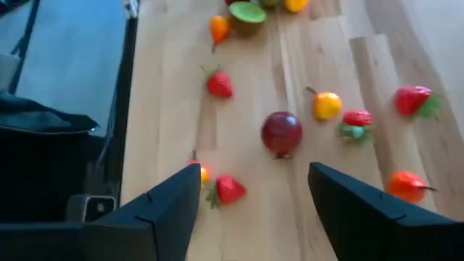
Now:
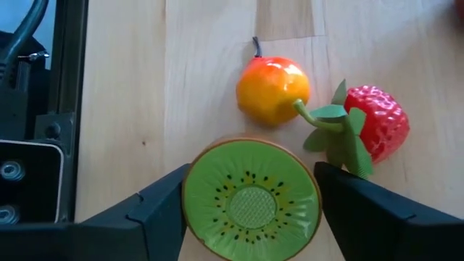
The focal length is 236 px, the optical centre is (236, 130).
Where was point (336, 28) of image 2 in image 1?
[224, 148]
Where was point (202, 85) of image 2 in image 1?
[172, 171]
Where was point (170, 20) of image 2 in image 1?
[160, 142]
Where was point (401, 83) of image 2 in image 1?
[246, 171]
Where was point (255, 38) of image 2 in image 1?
[193, 151]
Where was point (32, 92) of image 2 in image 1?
[103, 176]
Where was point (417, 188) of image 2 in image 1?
[250, 214]
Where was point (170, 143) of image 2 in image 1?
hidden
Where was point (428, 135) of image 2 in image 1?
[255, 192]
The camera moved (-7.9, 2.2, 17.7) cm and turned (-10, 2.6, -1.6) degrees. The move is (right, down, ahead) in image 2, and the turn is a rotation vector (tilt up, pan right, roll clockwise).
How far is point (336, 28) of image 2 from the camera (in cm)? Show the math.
In image 1: (224, 148)
Lens distortion: small
With the camera's turn undone = (224, 148) rotated by (10, -2.6, 1.6) degrees = (213, 106)
Shift in x = 213 - 336 = -123 px
Pixels from centre = 213 - 236 = -23 px
Depth = (focal length × move right - pixels from centre × move ahead) / shift = (236 × (-7.9) - (-23) × 17.7) / (-123) = (-1864.4 - (-407.1)) / (-123) = -1457.3 / (-123) = 11.8 cm
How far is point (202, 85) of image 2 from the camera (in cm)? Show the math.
In image 1: (172, 171)
Lens distortion: small
With the camera's turn undone = (172, 171) rotated by (10, -2.6, 1.6) degrees = (161, 128)
Shift in y = 128 - 85 = 43 px
Pixels from centre = 128 - 130 = -2 px
Depth = (focal length × move down - pixels from centre × move ahead) / shift = (236 × 2.2 - (-2) × 17.7) / 43 = (519.2 - (-35.4)) / 43 = 554.6 / 43 = 12.9 cm
